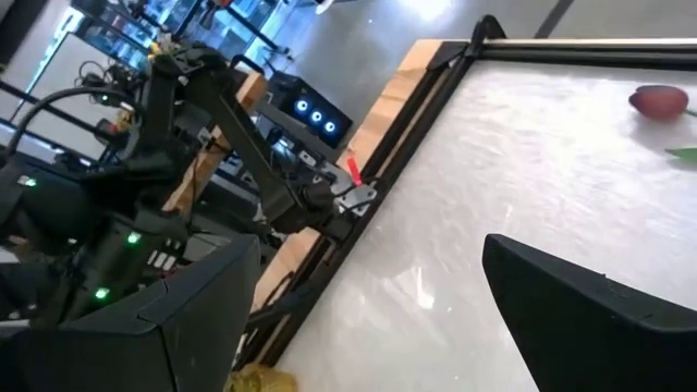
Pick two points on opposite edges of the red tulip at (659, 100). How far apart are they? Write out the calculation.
Actual size: about 3.6 cm
Opposite edges: (659, 85), (659, 121)
Size in pixels = 121 - 85 = 36 px
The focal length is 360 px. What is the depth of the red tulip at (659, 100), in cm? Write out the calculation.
Depth = focal length * actual size / size in pixels = 360 * 3.6 / 36 = 36.0 cm
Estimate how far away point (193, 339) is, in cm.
6.8
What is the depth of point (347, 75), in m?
2.741
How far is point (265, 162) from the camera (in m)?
0.519
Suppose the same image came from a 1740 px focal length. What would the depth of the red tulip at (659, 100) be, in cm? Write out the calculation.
Depth = focal length * actual size / size in pixels = 1740 * 3.6 / 36 = 174.0 cm
